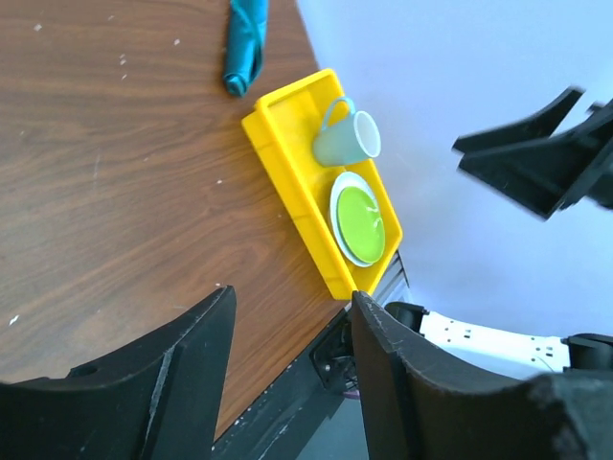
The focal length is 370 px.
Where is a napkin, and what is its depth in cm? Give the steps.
Pixel: (244, 43)
Edges: (225, 46), (263, 49)
Size in the image = √((263 - 225)² + (49 - 46)²) = 38 px
True size ≈ 6.0 cm
Depth = focal length · true size / size in the image = 370 · 6.0 / 38 = 58.4 cm
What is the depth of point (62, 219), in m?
0.35
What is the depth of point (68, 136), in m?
0.37
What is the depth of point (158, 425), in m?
0.07
